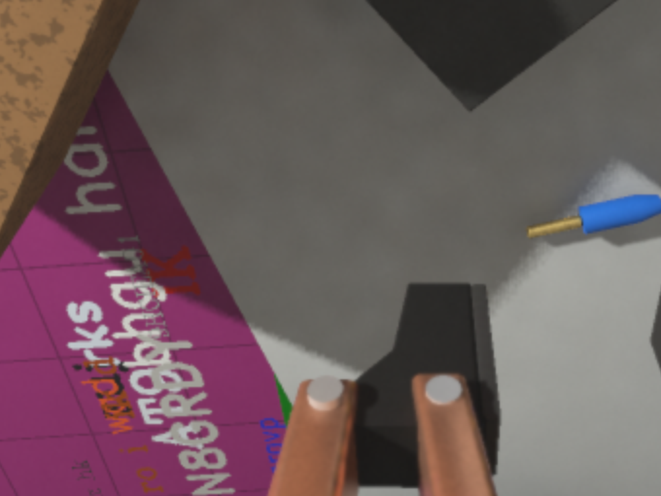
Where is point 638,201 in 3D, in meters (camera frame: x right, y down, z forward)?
(0.097, -0.015, 0.236)

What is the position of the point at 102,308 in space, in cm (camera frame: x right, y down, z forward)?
(-7.9, 2.1, 28.3)

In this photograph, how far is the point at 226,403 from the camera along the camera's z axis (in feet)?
1.02

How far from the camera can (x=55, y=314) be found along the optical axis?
28.6cm

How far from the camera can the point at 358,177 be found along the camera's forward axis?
0.24 m

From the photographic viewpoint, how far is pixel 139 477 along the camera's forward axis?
0.34m

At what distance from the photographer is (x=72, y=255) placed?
0.27 m

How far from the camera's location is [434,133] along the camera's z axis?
233 mm

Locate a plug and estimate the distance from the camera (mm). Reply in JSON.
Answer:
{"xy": [603, 216], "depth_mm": 238}

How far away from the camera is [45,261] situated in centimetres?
27.1

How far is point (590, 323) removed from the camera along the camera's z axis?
0.908 feet
